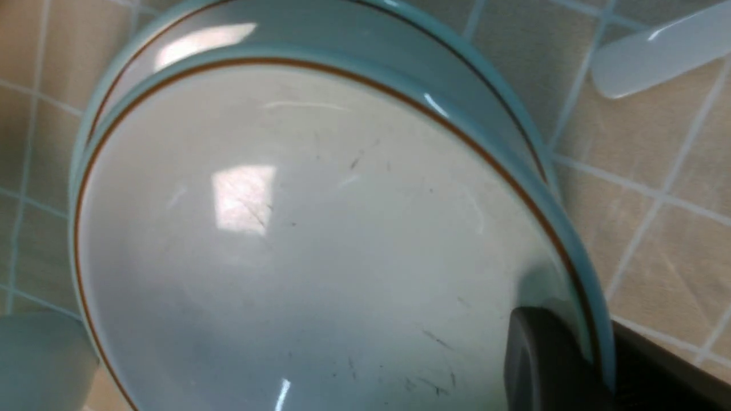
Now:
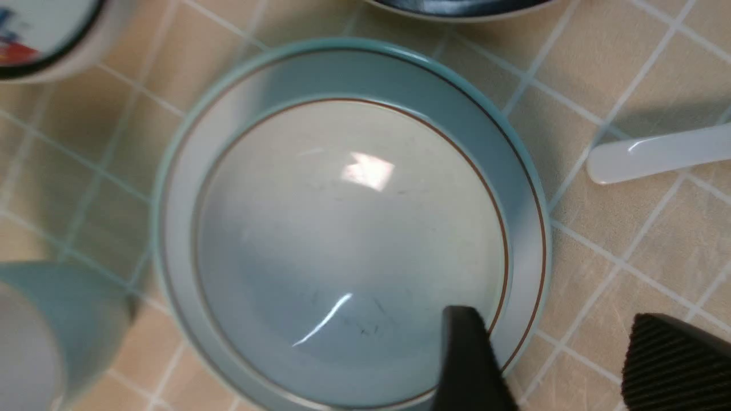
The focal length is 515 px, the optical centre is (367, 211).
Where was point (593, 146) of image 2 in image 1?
[596, 48]
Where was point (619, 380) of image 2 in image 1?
[682, 343]
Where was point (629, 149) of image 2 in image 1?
[649, 39]
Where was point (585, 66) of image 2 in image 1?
out of view
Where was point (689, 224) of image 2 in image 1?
out of view
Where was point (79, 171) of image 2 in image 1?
[4, 204]
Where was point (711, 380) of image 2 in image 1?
on the gripper
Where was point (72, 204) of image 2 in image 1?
[8, 242]
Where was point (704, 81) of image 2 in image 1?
out of view
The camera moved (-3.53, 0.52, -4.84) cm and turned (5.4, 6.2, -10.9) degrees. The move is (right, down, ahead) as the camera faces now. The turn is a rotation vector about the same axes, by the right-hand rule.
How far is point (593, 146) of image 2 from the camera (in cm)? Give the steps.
Same point in image 1: (596, 48)
Lens distortion: small
With the camera's turn undone = (596, 48) rotated by (-5.4, -6.2, 10.9) degrees = (549, 143)
Shift in x = 549 - 593 = -44 px
Pixels from centre = 549 - 367 = 182 px
Depth = (focal length * move right - pixels from centre * move ahead) / shift = (515 * (-3.53) - 182 * (-4.84)) / (-44) = (-1817.95 - (-880.88)) / (-44) = -937.07 / (-44) = 21.3 cm
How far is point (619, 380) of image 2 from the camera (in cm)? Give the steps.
Same point in image 1: (682, 343)
Lens distortion: small
With the camera's turn undone = (682, 343) rotated by (-5.4, -6.2, 10.9) degrees = (585, 439)
Shift in y = 439 - 380 = 59 px
Pixels from centre = 439 - 211 = 228 px
Depth = (focal length * move down - pixels from centre * move ahead) / shift = (515 * 0.52 - 228 * (-4.84)) / 59 = (267.8 - (-1103.52)) / 59 = 1371.32 / 59 = 23.2 cm
